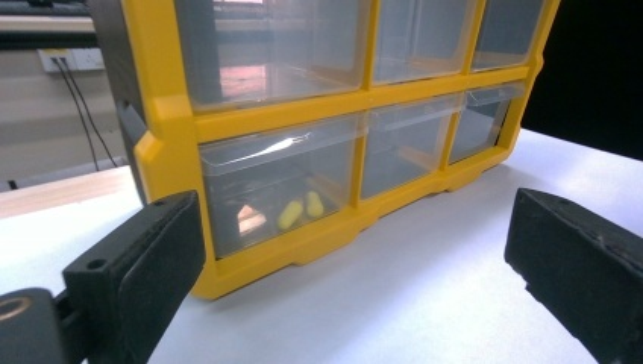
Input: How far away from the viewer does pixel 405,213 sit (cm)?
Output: That's 31 cm.
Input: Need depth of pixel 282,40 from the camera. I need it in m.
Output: Maybe 0.18 m.
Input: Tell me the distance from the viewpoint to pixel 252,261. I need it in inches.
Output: It's roughly 8 in from the lens.
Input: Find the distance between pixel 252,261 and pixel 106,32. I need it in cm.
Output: The distance is about 16 cm.
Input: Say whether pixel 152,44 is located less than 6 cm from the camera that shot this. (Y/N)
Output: N
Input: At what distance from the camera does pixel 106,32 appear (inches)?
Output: Somewhere near 7 in.
